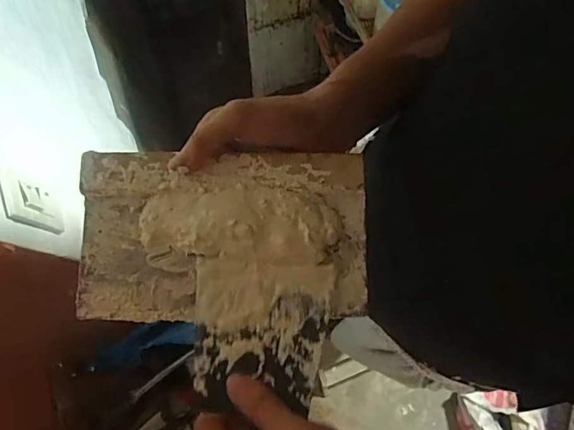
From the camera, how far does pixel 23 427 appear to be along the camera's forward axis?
0.505m

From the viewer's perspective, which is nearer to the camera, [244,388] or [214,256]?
[244,388]

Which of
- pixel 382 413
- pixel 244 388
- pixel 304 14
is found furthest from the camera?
pixel 382 413

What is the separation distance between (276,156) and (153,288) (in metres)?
0.126

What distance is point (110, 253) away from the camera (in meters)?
0.334

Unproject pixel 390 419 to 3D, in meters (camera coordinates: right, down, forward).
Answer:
(0.424, 0.836, 1.956)

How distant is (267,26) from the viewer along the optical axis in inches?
67.04

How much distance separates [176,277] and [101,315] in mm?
56

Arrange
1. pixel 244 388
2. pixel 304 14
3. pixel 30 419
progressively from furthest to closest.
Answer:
pixel 304 14 > pixel 30 419 > pixel 244 388

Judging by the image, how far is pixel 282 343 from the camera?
0.310m

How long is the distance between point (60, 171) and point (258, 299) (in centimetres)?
75.4

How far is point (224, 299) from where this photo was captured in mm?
322

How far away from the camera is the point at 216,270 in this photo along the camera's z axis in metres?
0.328

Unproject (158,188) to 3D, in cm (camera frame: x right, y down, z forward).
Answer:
(-9.0, -1.9, 33.4)

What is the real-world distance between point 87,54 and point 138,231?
1099 mm

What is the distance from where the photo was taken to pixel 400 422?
196.0 cm

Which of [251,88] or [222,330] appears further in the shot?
[251,88]

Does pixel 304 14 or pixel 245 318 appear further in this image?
pixel 304 14

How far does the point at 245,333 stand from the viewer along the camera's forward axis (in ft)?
1.027

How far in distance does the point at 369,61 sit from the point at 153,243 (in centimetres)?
20.9

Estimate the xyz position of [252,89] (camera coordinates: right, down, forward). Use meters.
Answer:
(-0.150, -0.546, 2.087)

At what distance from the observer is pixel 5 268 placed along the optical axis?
21.35 inches

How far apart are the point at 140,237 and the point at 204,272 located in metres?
0.053
